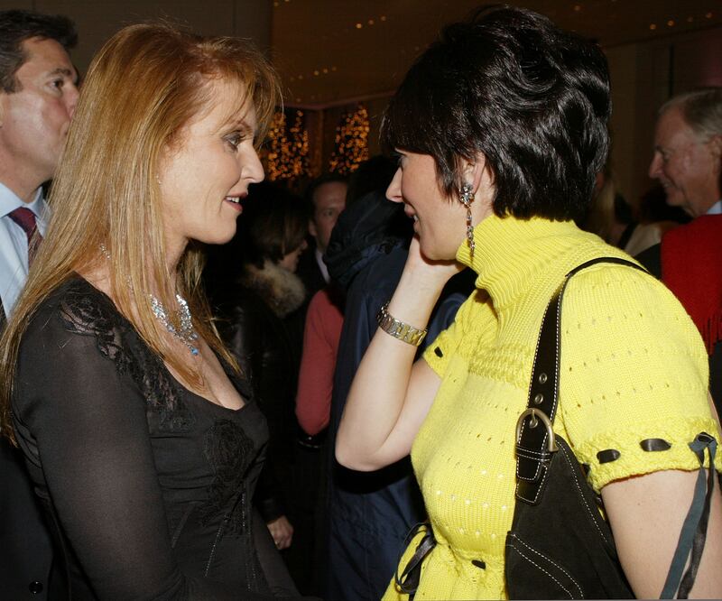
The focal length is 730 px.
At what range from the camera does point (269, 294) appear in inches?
126

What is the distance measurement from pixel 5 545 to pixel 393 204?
55.2 inches

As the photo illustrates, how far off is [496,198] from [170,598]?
899 millimetres

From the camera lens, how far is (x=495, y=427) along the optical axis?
1.18 meters

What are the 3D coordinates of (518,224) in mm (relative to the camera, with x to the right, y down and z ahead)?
(294, -142, 1355)

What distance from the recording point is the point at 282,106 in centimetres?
177

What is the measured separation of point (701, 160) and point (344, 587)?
2.16m

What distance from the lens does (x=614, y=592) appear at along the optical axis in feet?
3.55

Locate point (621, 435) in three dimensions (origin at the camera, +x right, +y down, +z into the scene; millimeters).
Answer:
(354, 184, 989)

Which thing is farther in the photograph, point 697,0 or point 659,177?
point 697,0

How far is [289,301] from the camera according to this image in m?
3.22

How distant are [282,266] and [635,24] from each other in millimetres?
5994

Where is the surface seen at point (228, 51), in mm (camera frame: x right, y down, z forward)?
(-285, -536, 1567)

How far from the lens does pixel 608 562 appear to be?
3.52 feet

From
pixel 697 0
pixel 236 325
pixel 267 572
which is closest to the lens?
pixel 267 572

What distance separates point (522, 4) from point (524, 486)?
22.7 feet

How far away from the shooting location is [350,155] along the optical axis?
45.6ft

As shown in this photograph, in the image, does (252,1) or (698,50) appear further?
(698,50)

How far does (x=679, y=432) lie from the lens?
97 cm

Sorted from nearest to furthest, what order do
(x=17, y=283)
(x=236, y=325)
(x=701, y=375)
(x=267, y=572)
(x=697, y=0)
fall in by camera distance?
1. (x=701, y=375)
2. (x=267, y=572)
3. (x=17, y=283)
4. (x=236, y=325)
5. (x=697, y=0)

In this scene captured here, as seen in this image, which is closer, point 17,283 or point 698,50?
point 17,283

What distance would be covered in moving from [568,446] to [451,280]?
98 cm

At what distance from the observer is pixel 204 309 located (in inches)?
76.4
